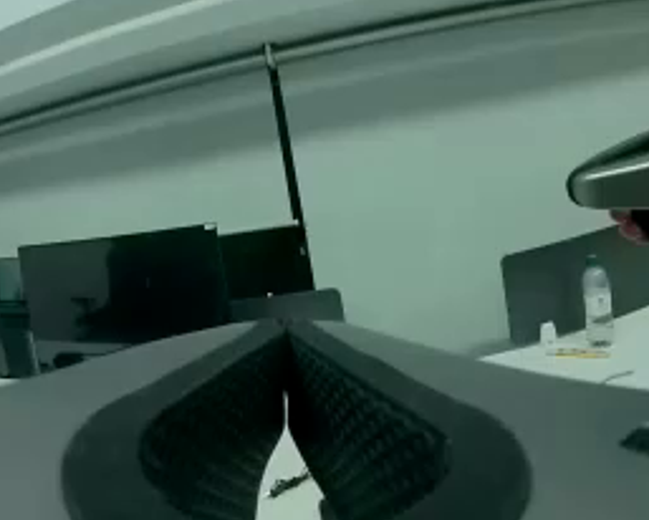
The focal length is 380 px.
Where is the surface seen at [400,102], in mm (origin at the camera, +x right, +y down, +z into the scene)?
(262, -506, 1181)

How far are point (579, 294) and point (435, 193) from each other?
514 mm

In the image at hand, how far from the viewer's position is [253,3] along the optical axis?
3.163 ft

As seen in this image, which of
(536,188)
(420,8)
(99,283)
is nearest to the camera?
(99,283)

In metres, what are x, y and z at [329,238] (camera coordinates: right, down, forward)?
(0.017, -0.068, 1.274)

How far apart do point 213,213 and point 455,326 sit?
2.921 feet

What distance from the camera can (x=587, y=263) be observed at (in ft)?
2.866

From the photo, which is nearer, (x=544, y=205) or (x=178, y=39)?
(x=178, y=39)

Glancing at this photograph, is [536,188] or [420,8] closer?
[420,8]

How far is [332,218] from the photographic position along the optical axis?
1261mm

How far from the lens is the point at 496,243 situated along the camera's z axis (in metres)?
1.231

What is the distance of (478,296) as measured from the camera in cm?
126.2

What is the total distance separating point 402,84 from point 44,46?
139.6 centimetres

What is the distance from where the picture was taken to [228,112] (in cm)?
123.1

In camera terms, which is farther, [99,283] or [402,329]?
[402,329]

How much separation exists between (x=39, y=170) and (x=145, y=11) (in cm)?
83.8

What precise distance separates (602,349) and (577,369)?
10.8 cm

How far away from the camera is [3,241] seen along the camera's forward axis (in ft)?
4.601

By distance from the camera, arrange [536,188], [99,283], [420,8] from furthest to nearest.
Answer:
[536,188], [420,8], [99,283]

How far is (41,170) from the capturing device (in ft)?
4.376

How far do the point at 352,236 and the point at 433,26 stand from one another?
2.497 ft

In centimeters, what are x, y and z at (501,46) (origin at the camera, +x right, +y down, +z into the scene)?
(63.3, -68.5, 112.0)

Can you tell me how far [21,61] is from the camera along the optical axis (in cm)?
109.0
